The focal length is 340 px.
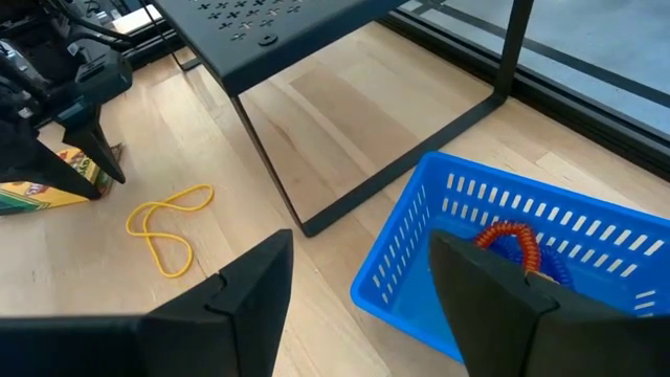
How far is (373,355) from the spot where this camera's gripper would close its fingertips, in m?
0.14

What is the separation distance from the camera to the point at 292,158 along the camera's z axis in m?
0.32

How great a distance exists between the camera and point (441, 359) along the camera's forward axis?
0.20 meters

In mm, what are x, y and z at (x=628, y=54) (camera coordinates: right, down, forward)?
(1302, -583, 1491)

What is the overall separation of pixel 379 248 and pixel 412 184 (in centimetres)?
4.9

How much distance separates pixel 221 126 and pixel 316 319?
233mm

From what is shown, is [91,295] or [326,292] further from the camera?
[91,295]

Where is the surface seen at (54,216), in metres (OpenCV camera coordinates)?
(-0.272, 0.028, 0.329)

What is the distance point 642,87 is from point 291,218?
174.4cm

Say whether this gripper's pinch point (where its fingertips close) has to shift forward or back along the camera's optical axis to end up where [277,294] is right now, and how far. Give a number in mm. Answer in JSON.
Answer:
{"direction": "back", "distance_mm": 25}

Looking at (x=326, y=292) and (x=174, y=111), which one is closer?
(x=326, y=292)

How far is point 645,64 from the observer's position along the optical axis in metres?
1.44

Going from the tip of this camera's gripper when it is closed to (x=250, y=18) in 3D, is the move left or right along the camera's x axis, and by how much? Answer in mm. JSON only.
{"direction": "left", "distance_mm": 53}

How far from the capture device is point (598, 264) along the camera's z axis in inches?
8.18

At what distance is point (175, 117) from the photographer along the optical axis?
0.39 meters

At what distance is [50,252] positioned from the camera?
304 millimetres

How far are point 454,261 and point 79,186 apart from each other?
13.82 inches

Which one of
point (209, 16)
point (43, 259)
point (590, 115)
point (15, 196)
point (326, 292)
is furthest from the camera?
point (15, 196)

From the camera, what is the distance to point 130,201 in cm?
32.4

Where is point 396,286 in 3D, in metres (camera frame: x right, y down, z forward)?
(0.041, 0.065, 0.222)

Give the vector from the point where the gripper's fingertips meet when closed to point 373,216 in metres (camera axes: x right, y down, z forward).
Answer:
(0.021, 0.004, 0.161)

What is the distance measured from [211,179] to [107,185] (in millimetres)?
115

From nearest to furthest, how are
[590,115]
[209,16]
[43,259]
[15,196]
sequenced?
[209,16] < [590,115] < [43,259] < [15,196]

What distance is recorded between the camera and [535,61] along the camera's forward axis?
5.157ft

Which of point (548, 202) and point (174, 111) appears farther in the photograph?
point (174, 111)

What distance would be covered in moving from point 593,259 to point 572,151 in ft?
0.34

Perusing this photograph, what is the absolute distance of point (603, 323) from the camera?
49 mm
